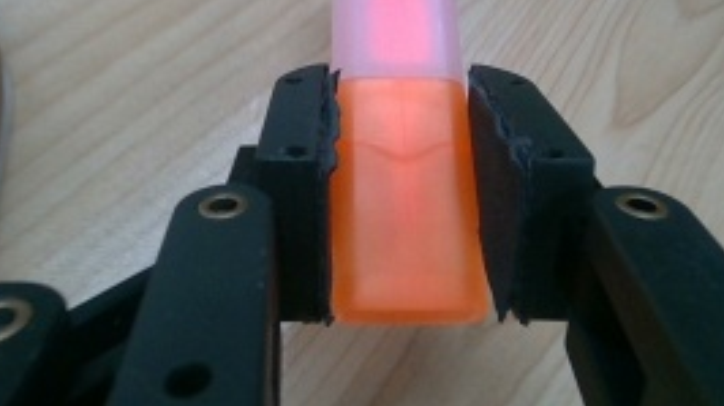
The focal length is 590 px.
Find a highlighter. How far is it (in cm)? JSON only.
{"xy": [404, 200], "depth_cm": 8.4}
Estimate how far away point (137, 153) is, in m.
0.140
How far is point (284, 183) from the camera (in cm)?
7.6
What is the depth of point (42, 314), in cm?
5.7
